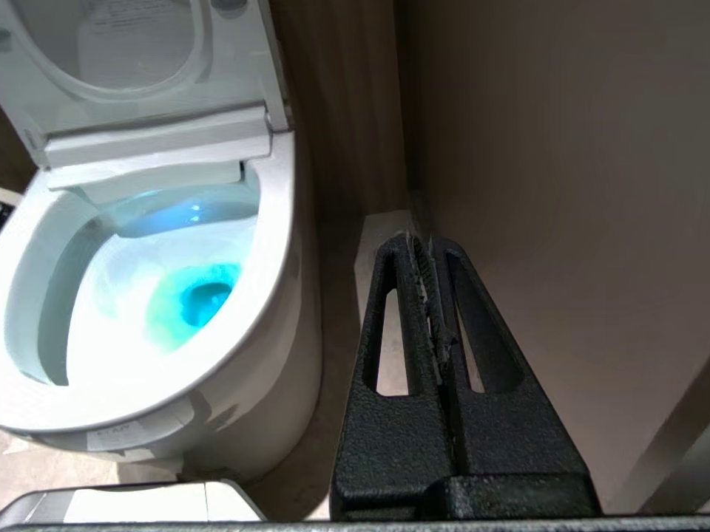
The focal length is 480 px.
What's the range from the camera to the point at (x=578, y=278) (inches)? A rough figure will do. 12 in
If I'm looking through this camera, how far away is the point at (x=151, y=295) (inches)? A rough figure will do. 31 in
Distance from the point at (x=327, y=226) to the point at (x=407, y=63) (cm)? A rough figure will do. 45 cm
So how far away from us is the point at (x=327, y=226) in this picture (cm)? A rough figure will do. 122 cm
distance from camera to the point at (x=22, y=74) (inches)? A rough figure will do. 25 in
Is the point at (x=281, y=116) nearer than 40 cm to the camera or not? nope
